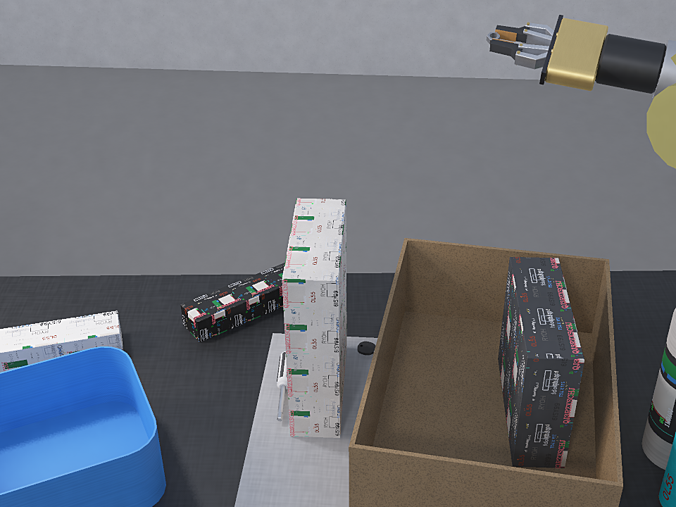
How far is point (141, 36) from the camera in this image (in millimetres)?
4217

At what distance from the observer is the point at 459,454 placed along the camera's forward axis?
41.68 inches

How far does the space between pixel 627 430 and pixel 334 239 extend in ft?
1.36

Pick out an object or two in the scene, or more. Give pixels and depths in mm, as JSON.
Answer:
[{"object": "key", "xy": [366, 348], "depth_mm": 1214}, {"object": "screwdriver", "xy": [282, 384], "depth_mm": 1143}]

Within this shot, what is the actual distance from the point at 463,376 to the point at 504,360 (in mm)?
64

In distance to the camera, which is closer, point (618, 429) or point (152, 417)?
point (618, 429)

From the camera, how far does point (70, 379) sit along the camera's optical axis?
1096 millimetres

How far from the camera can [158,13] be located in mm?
4148

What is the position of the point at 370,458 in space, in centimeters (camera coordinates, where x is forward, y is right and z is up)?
(91.4, 3.1, -20.1)

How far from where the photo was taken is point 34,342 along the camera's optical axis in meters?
1.17

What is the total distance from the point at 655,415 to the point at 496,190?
237.7cm

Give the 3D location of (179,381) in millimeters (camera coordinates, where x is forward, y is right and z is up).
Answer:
(1170, -199, -160)

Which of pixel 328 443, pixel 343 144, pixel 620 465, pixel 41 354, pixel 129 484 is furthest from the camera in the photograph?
pixel 343 144

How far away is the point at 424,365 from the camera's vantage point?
1.19 meters

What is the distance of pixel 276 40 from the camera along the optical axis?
4.17m

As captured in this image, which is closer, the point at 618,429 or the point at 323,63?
the point at 618,429

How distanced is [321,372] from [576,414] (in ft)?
1.05

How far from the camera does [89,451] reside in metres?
1.07
